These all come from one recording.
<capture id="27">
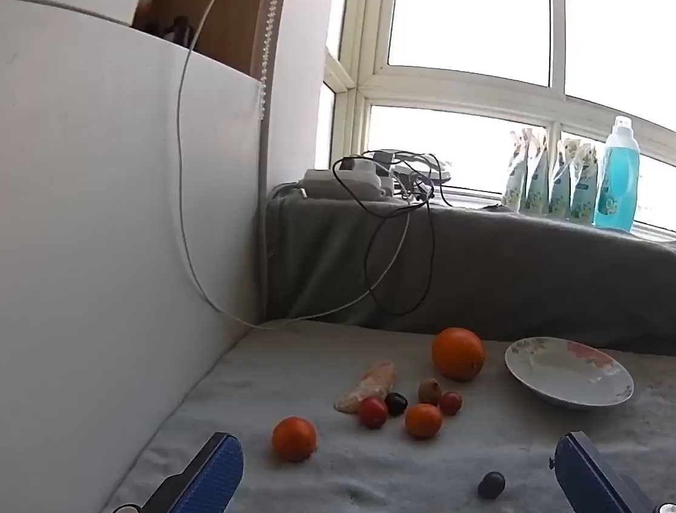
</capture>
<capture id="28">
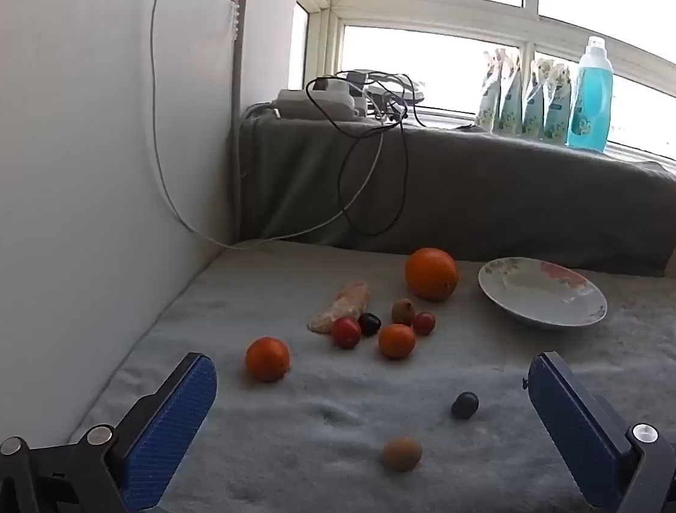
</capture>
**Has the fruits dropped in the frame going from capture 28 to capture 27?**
yes

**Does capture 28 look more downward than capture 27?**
yes

